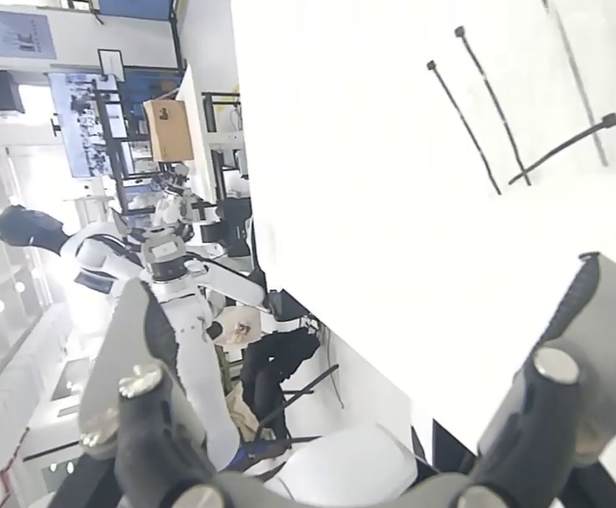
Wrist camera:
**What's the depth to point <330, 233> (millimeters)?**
554

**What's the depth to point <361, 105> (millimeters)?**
403

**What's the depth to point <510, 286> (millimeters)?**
244

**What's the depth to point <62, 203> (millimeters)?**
5124

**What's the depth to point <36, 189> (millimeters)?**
5015

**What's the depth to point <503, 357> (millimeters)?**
260

